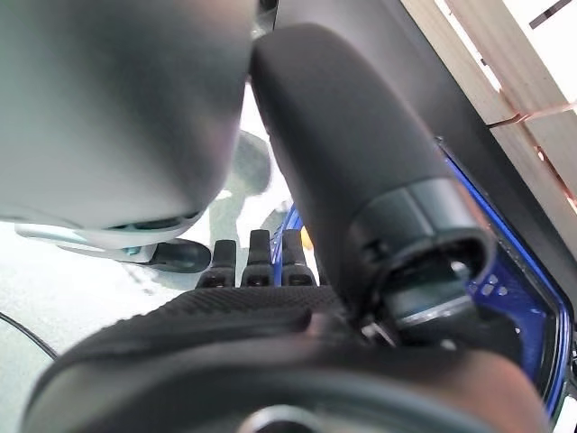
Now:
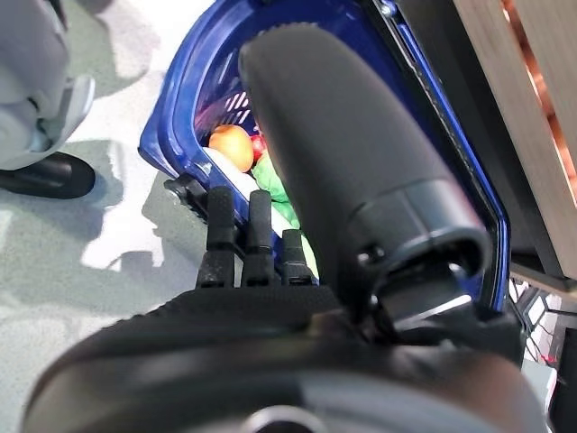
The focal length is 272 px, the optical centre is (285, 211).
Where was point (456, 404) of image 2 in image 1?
on the gripper
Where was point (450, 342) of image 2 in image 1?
on the gripper
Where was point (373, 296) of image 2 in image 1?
on the gripper
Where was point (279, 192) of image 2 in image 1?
hidden
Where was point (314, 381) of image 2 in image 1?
on the gripper
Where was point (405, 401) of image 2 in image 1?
on the gripper
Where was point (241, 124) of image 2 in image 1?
hidden
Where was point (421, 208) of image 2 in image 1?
on the gripper
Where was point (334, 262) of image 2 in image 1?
on the gripper
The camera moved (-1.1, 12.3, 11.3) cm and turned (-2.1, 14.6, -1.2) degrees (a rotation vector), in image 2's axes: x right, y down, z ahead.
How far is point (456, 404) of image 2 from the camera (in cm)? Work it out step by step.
In image 1: it moves with the camera, so can't triangulate
Estimated depth ~ 4.2 cm
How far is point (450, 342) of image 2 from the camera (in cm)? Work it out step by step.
In image 1: it moves with the camera, so can't triangulate
Estimated depth ~ 5.4 cm
